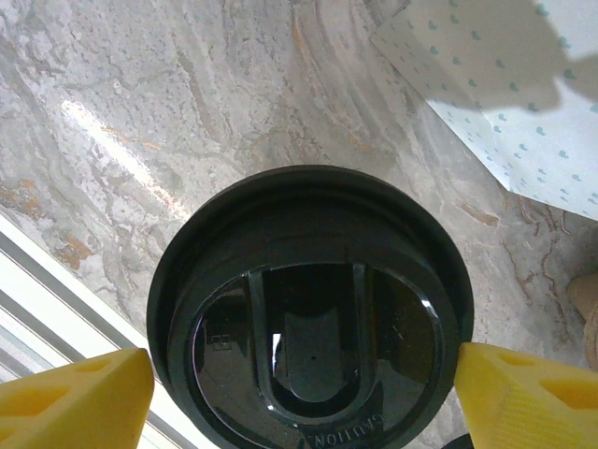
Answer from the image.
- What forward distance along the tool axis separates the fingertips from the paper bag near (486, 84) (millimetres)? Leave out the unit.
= 62
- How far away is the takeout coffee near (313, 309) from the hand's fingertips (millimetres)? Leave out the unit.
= 19
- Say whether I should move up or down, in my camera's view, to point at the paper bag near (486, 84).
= up
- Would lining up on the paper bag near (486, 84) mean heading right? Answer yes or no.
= yes
